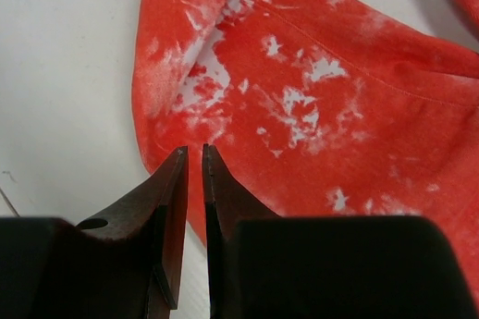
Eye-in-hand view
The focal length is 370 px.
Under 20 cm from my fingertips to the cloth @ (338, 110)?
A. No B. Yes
B
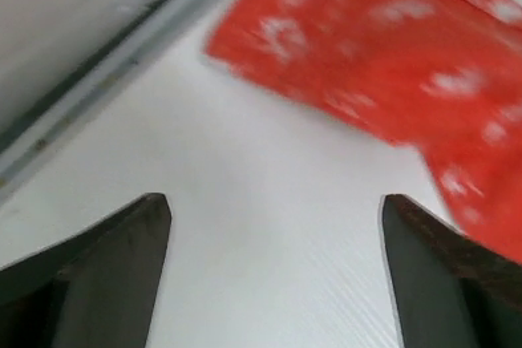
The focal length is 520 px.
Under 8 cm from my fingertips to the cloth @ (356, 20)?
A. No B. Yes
A
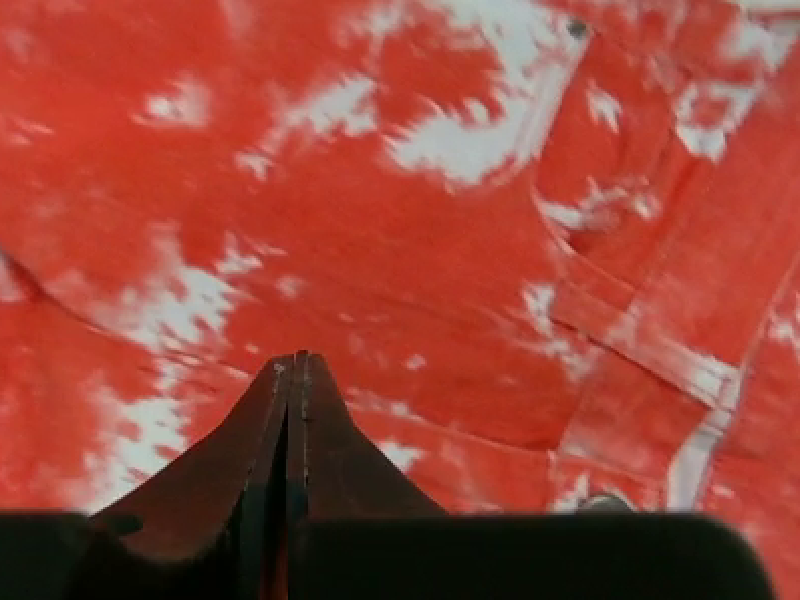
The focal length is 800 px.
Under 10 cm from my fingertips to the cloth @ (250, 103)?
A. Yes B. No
B
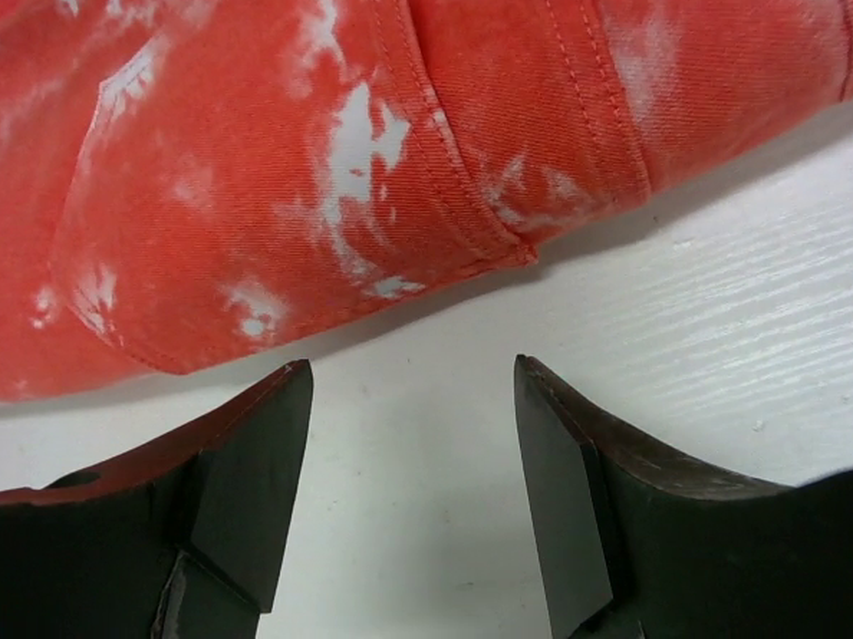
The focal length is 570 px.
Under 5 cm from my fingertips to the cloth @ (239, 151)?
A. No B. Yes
A
